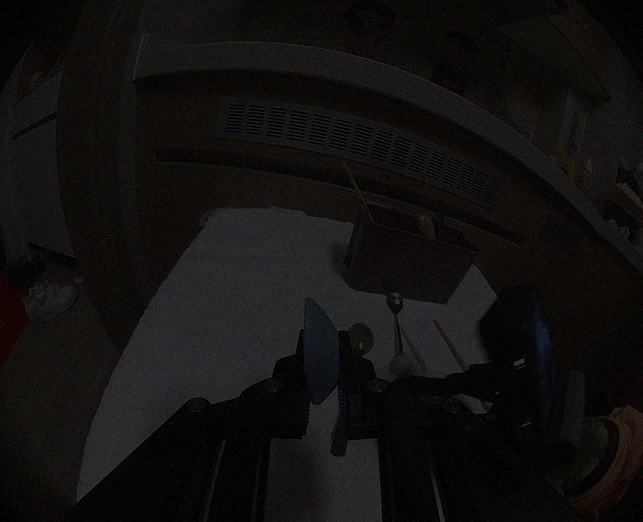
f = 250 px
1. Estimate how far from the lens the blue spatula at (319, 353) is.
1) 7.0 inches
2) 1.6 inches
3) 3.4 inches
3
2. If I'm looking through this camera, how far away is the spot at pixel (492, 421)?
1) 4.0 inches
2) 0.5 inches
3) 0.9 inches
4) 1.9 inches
1
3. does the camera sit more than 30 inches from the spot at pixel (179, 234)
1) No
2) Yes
1
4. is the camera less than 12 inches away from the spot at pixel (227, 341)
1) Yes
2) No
1
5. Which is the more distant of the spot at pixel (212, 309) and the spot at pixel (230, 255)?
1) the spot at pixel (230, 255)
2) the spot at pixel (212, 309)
1
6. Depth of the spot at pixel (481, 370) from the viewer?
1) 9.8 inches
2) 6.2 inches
2
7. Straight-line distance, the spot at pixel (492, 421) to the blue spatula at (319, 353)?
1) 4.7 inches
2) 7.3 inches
1
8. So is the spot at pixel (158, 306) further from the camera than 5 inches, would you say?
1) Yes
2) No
1
